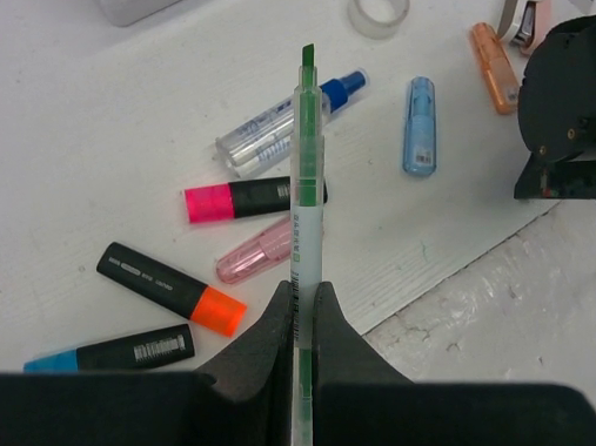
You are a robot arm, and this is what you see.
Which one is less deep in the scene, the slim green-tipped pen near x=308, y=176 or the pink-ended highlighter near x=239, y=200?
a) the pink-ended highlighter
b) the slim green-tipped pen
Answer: b)
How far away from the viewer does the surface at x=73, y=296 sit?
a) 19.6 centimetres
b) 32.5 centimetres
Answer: b)
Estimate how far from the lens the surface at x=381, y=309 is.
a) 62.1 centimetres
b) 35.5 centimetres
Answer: b)
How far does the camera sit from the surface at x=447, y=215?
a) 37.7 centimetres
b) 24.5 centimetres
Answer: a)
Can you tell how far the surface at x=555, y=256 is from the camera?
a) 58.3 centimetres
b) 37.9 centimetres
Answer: b)
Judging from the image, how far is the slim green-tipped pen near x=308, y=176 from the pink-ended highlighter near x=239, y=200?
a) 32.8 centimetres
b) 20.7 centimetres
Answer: b)
